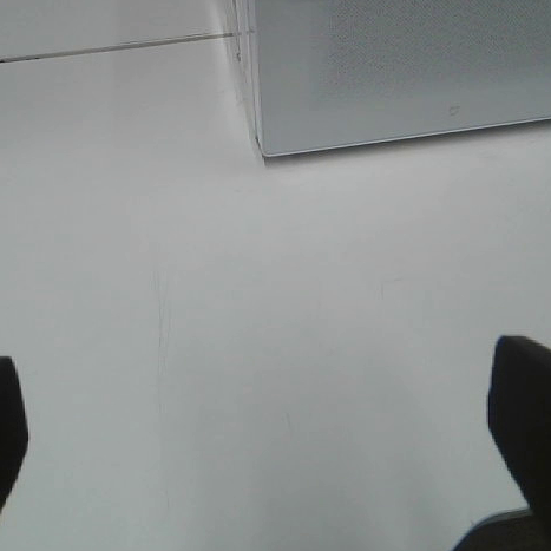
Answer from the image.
(1) Is the fingertip distance to the microwave seen at (345, 65) shorter than 20 centimetres? True or false?
Solution: false
